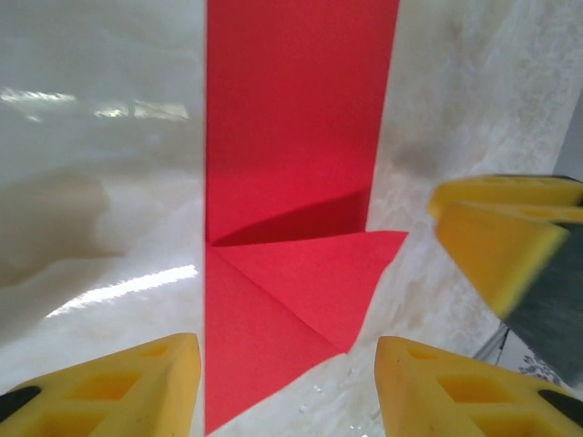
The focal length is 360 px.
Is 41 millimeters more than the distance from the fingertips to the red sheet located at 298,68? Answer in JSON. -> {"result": false}
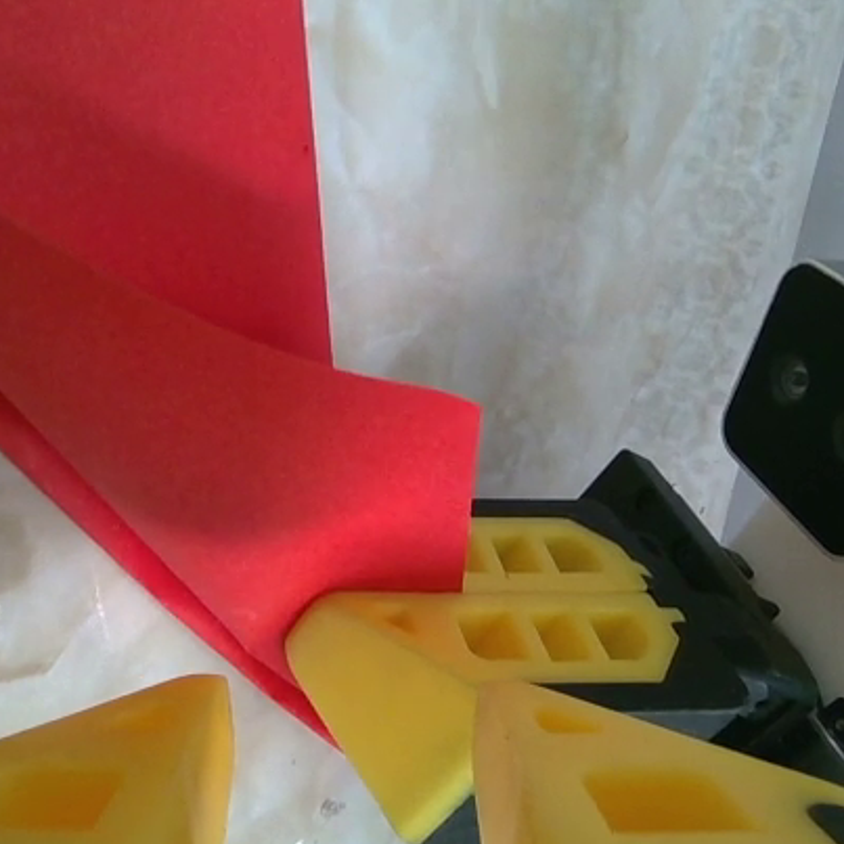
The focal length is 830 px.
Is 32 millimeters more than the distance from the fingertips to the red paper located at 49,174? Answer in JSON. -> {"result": false}
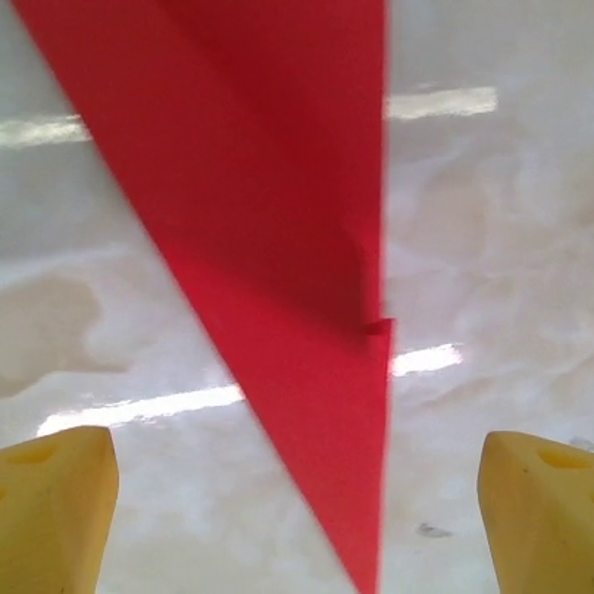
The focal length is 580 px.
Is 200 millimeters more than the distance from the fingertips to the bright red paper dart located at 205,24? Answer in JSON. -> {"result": true}
